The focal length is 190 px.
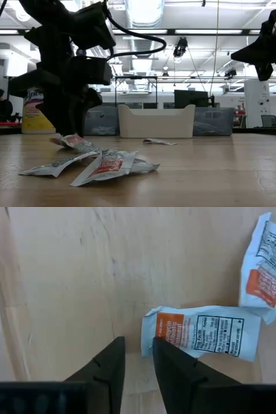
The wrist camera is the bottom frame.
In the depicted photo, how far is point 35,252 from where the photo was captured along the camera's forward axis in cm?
9.5

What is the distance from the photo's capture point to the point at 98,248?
0.325ft

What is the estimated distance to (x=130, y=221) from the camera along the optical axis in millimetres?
101

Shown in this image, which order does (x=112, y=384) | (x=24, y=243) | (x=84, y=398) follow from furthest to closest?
(x=24, y=243)
(x=112, y=384)
(x=84, y=398)

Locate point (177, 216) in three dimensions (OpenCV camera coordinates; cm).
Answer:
(2.1, -5.1, 10.4)

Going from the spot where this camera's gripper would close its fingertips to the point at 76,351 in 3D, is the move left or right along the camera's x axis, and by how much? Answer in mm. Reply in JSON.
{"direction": "left", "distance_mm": 35}

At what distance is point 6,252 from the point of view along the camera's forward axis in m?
0.093

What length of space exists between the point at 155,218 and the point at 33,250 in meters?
0.068

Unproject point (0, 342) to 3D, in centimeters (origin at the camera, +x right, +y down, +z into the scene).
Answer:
(-7.5, 1.7, 9.5)

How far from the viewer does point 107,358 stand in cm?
7.6

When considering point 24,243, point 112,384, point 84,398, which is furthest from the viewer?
point 24,243

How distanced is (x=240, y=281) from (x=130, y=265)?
0.060m

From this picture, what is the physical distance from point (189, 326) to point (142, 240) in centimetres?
5.4

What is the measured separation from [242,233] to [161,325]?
6.8 cm

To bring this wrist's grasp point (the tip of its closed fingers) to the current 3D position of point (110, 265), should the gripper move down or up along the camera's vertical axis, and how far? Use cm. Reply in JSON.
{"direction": "up", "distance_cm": 4.4}

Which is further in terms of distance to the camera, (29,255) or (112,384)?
(29,255)

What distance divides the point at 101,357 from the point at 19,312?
2.19 inches

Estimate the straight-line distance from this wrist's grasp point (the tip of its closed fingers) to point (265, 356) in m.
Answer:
0.074

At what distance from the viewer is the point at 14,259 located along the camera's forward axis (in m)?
0.094

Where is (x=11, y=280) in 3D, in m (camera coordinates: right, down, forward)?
(-0.068, -0.016, 0.094)

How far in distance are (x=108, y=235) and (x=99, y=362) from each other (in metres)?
0.067

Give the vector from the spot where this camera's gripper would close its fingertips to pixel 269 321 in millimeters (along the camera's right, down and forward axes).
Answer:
(73, -14, 0)

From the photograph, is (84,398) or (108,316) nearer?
(84,398)

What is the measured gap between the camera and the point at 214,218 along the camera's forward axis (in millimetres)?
106

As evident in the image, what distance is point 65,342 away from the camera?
0.326ft

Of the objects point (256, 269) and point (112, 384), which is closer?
point (112, 384)

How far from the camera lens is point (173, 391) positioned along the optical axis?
77 mm
